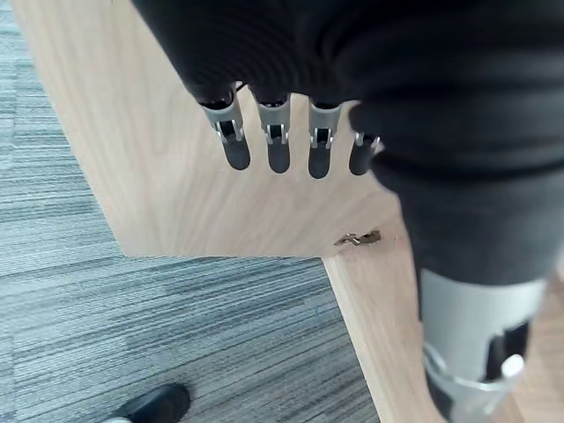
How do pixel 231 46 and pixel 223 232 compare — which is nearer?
pixel 231 46

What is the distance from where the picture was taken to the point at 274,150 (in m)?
0.178

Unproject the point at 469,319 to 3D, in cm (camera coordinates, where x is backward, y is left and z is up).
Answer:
(-7.6, -4.9, -2.5)

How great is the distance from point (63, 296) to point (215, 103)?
525 mm

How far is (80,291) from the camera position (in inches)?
18.87

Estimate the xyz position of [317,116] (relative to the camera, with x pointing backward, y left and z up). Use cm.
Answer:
(-13.8, -1.5, 5.5)

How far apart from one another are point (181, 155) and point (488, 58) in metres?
0.269

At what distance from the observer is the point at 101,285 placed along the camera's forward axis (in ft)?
1.622

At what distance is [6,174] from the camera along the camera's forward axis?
52.5cm

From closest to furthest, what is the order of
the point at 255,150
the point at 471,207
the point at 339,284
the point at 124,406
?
the point at 471,207, the point at 255,150, the point at 124,406, the point at 339,284

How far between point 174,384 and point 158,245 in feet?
0.784

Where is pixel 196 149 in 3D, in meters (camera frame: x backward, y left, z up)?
(-0.264, 0.088, 0.075)

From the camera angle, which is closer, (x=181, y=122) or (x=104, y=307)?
(x=181, y=122)

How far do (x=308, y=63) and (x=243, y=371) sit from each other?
1.793ft

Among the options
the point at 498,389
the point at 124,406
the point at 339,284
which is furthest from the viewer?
the point at 339,284

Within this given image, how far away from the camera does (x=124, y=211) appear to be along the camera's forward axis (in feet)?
1.203

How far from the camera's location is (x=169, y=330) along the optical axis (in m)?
0.499

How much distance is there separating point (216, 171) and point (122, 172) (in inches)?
3.71

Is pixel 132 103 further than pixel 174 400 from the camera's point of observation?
No

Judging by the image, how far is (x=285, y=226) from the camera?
48.1 centimetres

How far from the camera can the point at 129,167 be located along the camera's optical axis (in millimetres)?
281

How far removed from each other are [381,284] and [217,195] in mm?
365

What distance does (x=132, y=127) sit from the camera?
0.231 metres
